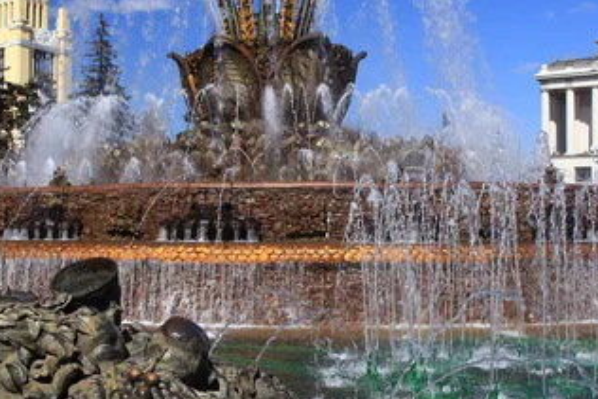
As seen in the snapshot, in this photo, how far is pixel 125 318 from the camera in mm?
10872

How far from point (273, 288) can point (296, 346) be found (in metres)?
1.13

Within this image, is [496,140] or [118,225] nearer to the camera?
[118,225]

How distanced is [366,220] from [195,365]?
336 inches

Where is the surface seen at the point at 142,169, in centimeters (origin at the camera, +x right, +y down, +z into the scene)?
(-261, -51, 1600)

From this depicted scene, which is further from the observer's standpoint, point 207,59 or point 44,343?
point 207,59

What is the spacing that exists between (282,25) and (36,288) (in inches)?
287

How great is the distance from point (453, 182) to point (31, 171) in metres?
13.2

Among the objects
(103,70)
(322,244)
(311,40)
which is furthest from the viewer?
(103,70)

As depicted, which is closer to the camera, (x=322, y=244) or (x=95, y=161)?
(x=322, y=244)

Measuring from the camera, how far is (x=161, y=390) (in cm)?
294

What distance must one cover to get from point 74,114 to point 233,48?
30.0 feet

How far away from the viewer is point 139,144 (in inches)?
647

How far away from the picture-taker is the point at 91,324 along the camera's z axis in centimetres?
340

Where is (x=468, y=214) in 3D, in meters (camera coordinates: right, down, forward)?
(2.09, 0.19, 12.20)

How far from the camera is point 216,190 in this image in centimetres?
1173

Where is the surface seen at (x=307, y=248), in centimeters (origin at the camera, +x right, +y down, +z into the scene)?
(9, 56, 1104)

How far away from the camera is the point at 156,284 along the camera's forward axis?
10875 mm

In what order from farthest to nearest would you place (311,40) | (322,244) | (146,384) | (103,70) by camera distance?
(103,70)
(311,40)
(322,244)
(146,384)

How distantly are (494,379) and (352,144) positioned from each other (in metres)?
7.60

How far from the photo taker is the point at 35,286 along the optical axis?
1148 centimetres

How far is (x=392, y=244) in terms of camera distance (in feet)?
36.6

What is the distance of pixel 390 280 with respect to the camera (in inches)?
435
